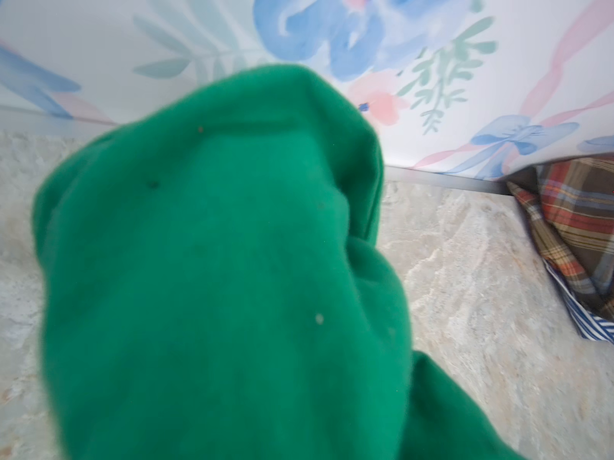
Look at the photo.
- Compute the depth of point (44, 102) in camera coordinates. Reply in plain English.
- Seen from the camera, point (44, 102) lies at a depth of 7.7 inches.
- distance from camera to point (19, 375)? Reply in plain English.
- From the lens, point (19, 375) is about 5.6 inches away.
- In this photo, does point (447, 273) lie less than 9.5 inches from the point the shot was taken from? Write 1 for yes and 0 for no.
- 0
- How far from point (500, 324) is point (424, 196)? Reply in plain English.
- The vector from point (424, 196) to point (500, 324) has a length of 6.9 inches.
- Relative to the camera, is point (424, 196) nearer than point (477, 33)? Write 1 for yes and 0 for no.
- 0
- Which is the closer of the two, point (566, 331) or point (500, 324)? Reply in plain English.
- Measured from the camera, the closer of point (566, 331) and point (500, 324) is point (500, 324).
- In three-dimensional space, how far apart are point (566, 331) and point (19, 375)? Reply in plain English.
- The vector from point (566, 331) to point (19, 375) has a length of 23.7 inches.
